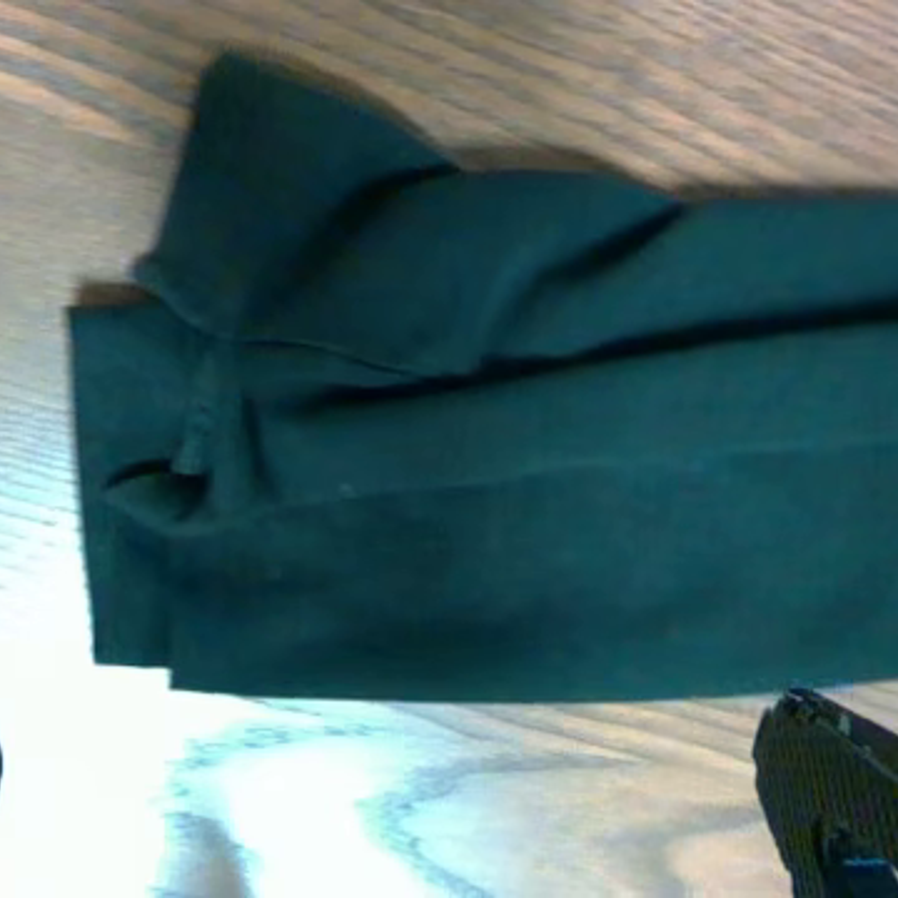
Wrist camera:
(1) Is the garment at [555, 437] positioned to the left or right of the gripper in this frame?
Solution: Right
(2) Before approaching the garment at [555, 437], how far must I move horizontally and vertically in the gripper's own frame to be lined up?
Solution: 6.0 cm right; 4.7 cm down
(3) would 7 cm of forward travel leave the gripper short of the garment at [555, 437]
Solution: Yes
